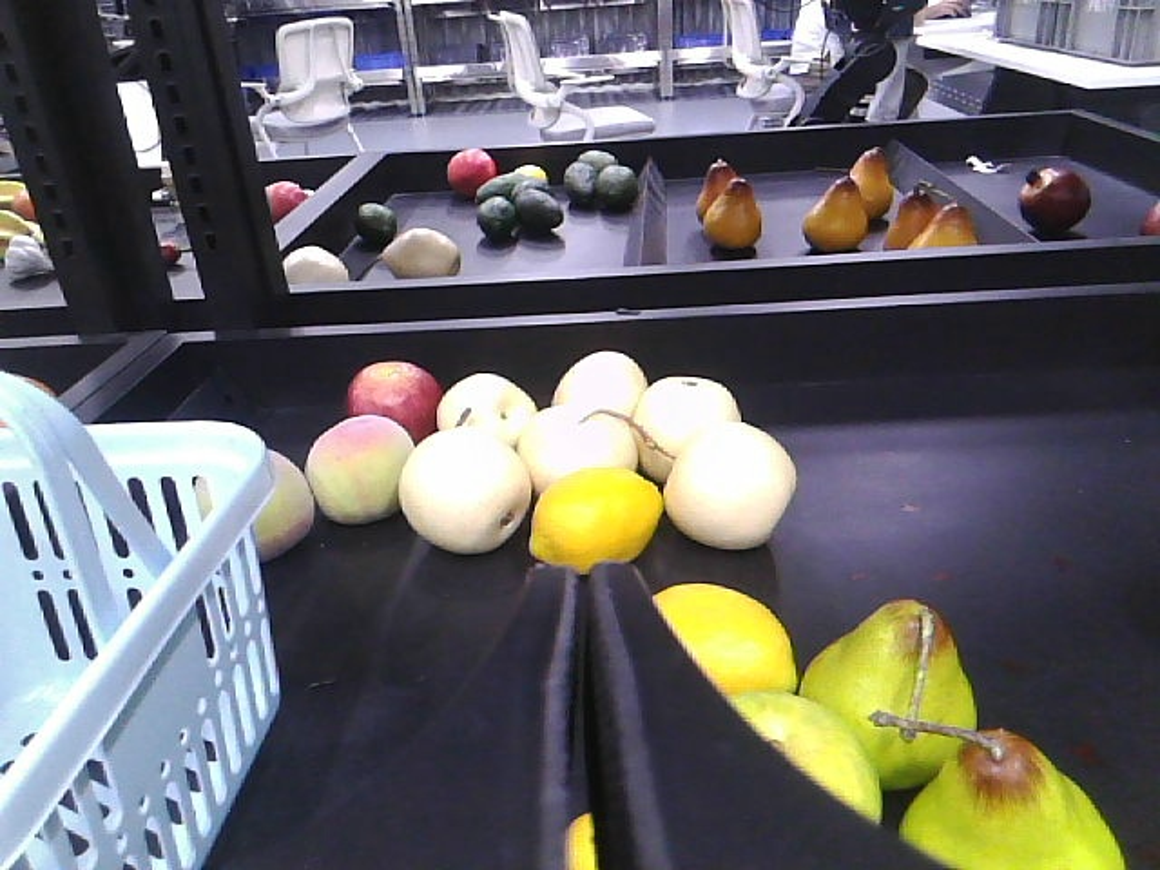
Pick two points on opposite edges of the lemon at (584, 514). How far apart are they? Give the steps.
Physical size ≈ 7.4 cm
Edges: (538, 500), (651, 536)
Size in pixels = √((651 - 538)² + (536 - 500)²) = 119 px
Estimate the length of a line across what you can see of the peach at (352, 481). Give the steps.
Physical size ≈ 7.9 cm
Edges: (342, 522), (370, 415)
Size in pixels = √((370 - 342)² + (522 - 415)²) = 111 px
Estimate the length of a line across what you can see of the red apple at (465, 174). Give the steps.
Physical size ≈ 8.0 cm
Edges: (452, 188), (487, 153)
Size in pixels = √((487 - 452)² + (188 - 153)²) = 49 px
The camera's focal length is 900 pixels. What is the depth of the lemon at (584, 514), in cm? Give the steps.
Depth = focal length · physical size / size in pixels = 900 · 7.4 / 119 = 56.0 cm
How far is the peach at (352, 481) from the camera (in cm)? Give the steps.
Depth = focal length · physical size / size in pixels = 900 · 7.9 / 111 = 64.1 cm
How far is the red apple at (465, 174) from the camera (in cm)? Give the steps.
Depth = focal length · physical size / size in pixels = 900 · 8.0 / 49 = 146.9 cm
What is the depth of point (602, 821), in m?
0.095
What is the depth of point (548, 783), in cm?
6.9
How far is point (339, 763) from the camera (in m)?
0.450
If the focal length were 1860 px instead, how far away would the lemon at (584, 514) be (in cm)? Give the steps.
Depth = focal length · physical size / size in pixels = 1860 · 7.4 / 119 = 115.7 cm
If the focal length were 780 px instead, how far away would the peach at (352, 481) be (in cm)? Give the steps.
Depth = focal length · physical size / size in pixels = 780 · 7.9 / 111 = 55.5 cm
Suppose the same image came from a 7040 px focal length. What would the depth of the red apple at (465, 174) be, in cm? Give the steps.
Depth = focal length · physical size / size in pixels = 7040 · 8.0 / 49 = 1149.4 cm
